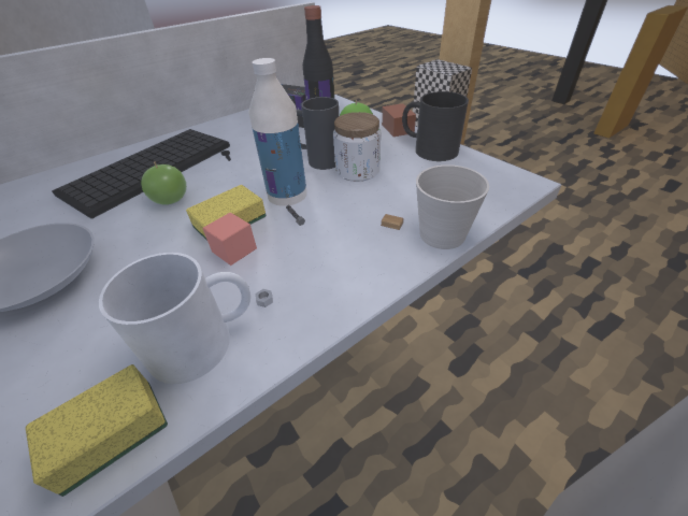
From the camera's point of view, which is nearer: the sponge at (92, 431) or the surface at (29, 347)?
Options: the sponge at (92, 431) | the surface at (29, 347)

the sponge at (92, 431)

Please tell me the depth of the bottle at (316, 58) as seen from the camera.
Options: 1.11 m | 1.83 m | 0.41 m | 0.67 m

0.67 m

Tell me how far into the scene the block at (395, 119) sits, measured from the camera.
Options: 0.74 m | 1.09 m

0.74 m

